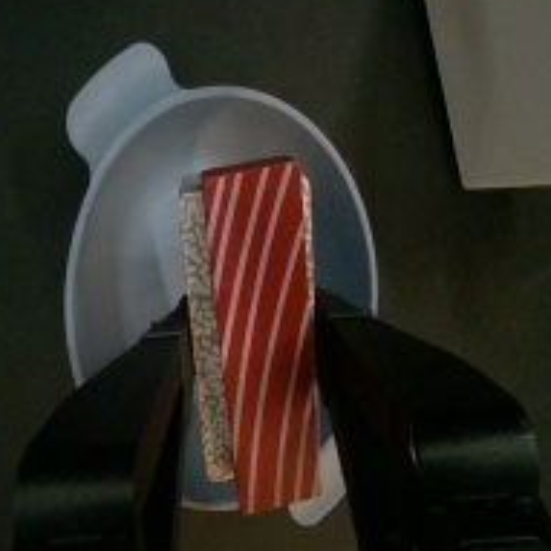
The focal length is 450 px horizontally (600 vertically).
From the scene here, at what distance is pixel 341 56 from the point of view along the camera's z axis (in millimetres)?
232

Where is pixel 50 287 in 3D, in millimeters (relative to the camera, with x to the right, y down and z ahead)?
(-102, 4, 198)

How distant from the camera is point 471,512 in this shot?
0.247 feet

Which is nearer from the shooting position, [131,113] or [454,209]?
[131,113]

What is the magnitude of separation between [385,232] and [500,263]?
3.06 inches

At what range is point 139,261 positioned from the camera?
7.95 inches

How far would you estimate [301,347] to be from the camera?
120 millimetres

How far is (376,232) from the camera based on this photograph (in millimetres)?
247

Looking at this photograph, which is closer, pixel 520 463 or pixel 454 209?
pixel 520 463

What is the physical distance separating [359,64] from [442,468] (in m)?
0.192

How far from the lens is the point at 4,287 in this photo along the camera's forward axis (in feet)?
0.633

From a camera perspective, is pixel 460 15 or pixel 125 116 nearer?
pixel 125 116

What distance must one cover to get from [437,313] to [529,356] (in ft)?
0.226

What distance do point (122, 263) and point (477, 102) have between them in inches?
7.11

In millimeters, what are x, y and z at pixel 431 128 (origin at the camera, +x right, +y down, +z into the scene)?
(85, -61, 251)

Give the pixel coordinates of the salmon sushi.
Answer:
(261, 321)

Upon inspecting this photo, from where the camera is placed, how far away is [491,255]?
27.1 cm

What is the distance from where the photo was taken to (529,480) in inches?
3.03

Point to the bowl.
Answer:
(134, 229)
